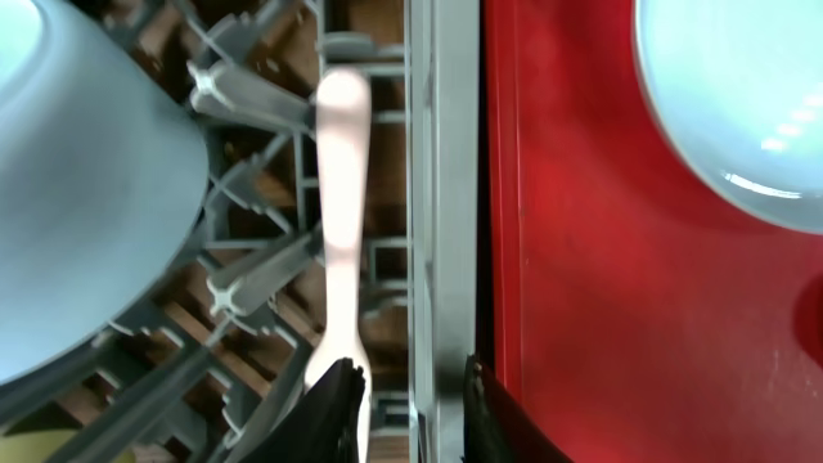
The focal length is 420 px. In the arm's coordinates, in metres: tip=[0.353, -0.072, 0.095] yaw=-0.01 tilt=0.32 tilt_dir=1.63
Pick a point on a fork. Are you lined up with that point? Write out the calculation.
Fork: at (342, 220)
Spot straight below the gripper: (415, 283)
Error right in the image: about -0.028 m
Error up in the image: about 0.029 m
Image right, in the arm's axes = (cos(yaw), sin(yaw)) = (cos(-0.01), sin(-0.01)) = (1.000, -0.010)
Image up, in the arm's axes = (-sin(yaw), cos(yaw)) = (0.010, 1.000)
Move = error right * image right + error up * image up = -0.028 * (1.000, -0.010) + 0.029 * (0.010, 1.000) = (-0.028, 0.029) m
Goal = tip + move = (0.353, -0.072) + (-0.028, 0.029) = (0.325, -0.043) m
Length of the move = sqrt((-0.028)^2 + 0.029^2) = 0.040 m
Lined up (within 0.02 m)? 0.040 >= 0.02, so no
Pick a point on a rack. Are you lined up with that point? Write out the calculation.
Rack: at (437, 193)
Spot straight below the gripper: (415, 283)
Error right in the image: about 0.007 m
Error up in the image: about 0.042 m
Image right, in the arm's axes = (cos(yaw), sin(yaw)) = (cos(-0.01), sin(-0.01)) = (1.000, -0.010)
Image up, in the arm's axes = (-sin(yaw), cos(yaw)) = (0.010, 1.000)
Move = error right * image right + error up * image up = 0.007 * (1.000, -0.010) + 0.042 * (0.010, 1.000) = (0.007, 0.042) m
Goal = tip + move = (0.353, -0.072) + (0.007, 0.042) = (0.360, -0.030) m
Length of the move = sqrt(0.007^2 + 0.042^2) = 0.043 m
Lined up (within 0.02 m)? 0.043 >= 0.02, so no
